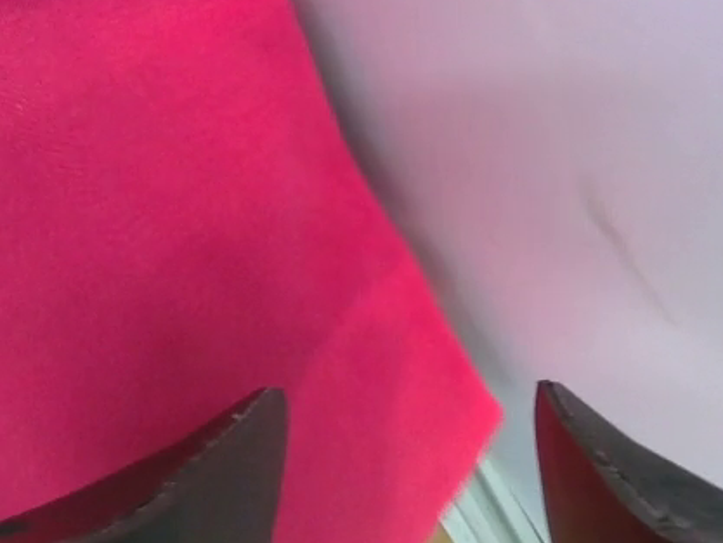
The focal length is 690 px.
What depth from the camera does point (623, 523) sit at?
0.259ft

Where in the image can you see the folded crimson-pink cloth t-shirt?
[82, 153]

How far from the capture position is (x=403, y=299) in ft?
0.655

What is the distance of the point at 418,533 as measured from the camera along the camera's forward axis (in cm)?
20.8

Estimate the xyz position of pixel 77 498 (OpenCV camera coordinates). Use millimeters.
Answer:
(-36, 29, 90)

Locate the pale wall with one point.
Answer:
[709, 153]

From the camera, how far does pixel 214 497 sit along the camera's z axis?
4.04 inches

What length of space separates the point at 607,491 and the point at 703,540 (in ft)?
0.077

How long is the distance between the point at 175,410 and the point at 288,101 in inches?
3.20

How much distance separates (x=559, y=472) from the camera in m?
0.120

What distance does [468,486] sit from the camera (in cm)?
23.9

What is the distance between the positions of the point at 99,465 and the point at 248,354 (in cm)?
4.3

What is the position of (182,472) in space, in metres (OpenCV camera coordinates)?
(-0.025, 0.028, 0.098)

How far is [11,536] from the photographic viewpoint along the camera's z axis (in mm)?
75

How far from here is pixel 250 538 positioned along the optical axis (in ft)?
0.394
